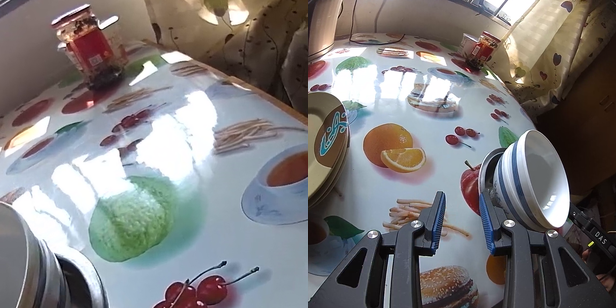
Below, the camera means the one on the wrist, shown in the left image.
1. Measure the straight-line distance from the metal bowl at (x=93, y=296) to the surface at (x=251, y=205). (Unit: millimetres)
118 millimetres
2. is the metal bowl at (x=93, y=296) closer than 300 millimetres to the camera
yes
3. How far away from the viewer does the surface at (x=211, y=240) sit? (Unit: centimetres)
19.8 centimetres
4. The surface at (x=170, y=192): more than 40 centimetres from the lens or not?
no
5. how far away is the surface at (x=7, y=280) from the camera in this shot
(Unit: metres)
0.141 metres
